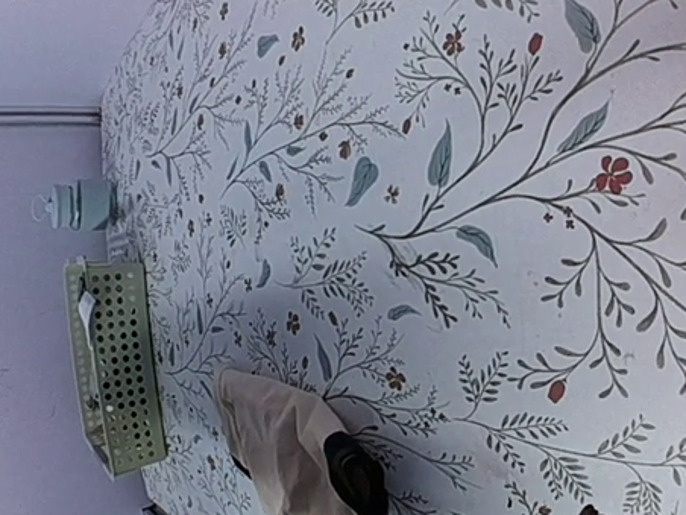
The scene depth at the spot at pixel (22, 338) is 76 centimetres.
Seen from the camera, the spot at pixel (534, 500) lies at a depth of 21 centimetres.
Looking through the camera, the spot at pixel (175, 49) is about 53 centimetres away.
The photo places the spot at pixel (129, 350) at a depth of 62 centimetres.
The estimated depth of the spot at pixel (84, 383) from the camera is 74 centimetres.
